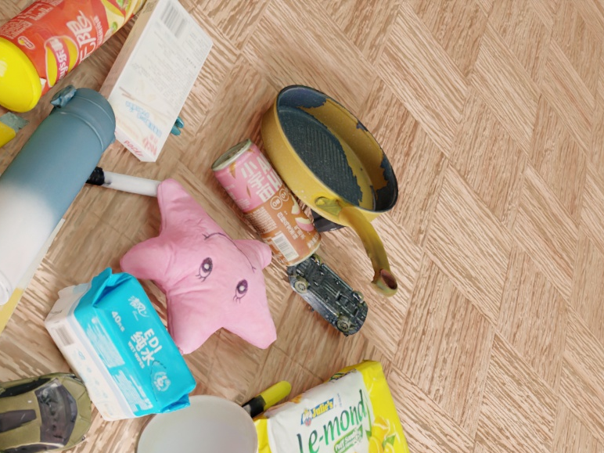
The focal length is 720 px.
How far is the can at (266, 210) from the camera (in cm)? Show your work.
Endpoints: (227, 150), (308, 257)
Real size ≈ 15.5 cm
Apparent size = √((308 − 227)² + (257 − 150)²) = 134 px
Distance from the camera = focal length × real size ÷ apparent size = 720 × 15.5 ÷ 134 = 83.3 cm
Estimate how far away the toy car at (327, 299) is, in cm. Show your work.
Endpoints: (289, 266), (360, 328)
Real size ≈ 11.5 cm
Apparent size = √((360 − 289)² + (328 − 266)²) = 94 px
Distance from the camera = focal length × real size ÷ apparent size = 720 × 11.5 ÷ 94 = 88.1 cm
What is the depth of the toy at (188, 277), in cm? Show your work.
Endpoints: (182, 186), (182, 354)
Real size ≈ 16.9 cm
Apparent size = 354 − 186 = 168 px
Distance from the camera = focal length × real size ÷ apparent size = 720 × 16.9 ÷ 168 = 72.4 cm
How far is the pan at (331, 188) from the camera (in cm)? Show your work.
Endpoints: (268, 108), (396, 288)
Real size ≈ 25.4 cm
Apparent size = √((396 − 268)² + (288 − 108)²) = 221 px
Distance from the camera = focal length × real size ÷ apparent size = 720 × 25.4 ÷ 221 = 82.8 cm
